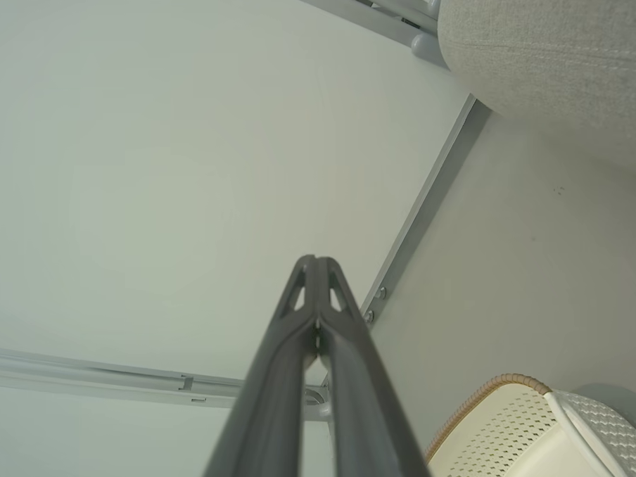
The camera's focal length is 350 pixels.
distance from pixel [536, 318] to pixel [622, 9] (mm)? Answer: Roughly 475 mm.
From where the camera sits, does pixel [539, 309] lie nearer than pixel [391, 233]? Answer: Yes.
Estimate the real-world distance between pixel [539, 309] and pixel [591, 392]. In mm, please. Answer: Roughly 131 mm.
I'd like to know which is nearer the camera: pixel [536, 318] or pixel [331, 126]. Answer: Pixel [536, 318].
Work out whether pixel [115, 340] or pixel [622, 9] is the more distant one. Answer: Pixel [115, 340].
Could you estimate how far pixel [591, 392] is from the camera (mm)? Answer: Roughly 434 mm.
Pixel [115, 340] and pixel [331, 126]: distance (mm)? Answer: Roughly 780 mm.
